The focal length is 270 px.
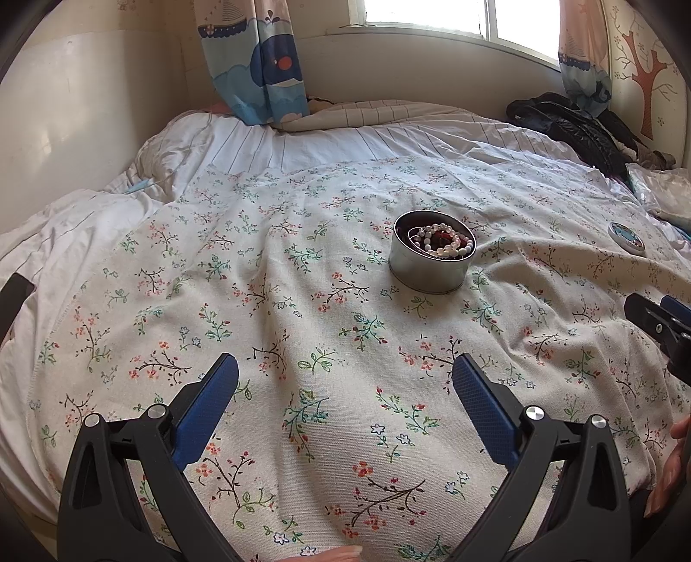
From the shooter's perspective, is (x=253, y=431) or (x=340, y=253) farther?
(x=340, y=253)

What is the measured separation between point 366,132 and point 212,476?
0.884 m

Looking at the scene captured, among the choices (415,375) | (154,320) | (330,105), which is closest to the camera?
(415,375)

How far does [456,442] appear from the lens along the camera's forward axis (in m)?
0.152

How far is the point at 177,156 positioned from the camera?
1.804 feet

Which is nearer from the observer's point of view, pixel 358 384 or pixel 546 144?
pixel 358 384

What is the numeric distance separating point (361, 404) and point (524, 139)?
0.945m

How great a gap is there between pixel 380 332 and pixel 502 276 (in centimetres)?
17.3

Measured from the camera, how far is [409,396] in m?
0.192

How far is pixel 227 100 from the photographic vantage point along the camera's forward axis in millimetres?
710

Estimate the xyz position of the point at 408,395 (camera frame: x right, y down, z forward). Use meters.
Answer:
(0.052, 0.090, 0.192)

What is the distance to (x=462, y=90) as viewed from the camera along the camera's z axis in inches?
34.09

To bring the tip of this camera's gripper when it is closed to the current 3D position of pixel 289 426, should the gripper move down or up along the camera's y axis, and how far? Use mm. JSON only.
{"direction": "down", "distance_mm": 65}

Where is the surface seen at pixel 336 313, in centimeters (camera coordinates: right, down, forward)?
(-0.7, 3.0, 25.5)

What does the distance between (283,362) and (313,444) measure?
7.8cm

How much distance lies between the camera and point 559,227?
327mm

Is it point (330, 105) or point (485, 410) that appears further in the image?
point (330, 105)

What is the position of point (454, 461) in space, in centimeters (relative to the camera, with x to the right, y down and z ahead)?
(7.4, 11.9, 13.6)

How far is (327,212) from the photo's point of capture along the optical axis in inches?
15.42

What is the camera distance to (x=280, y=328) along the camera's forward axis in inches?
9.00

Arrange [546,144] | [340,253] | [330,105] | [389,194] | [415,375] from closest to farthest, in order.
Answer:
[415,375], [340,253], [389,194], [546,144], [330,105]

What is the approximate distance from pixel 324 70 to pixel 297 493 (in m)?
1.235

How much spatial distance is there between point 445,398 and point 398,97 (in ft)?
3.754

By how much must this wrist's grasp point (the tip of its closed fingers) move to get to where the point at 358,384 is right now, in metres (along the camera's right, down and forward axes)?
(0.012, 0.045, 0.064)

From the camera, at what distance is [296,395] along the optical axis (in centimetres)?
17.5

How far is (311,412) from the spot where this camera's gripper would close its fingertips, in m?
0.063

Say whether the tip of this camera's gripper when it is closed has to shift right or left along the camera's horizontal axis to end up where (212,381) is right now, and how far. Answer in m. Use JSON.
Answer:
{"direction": "left", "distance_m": 0.050}
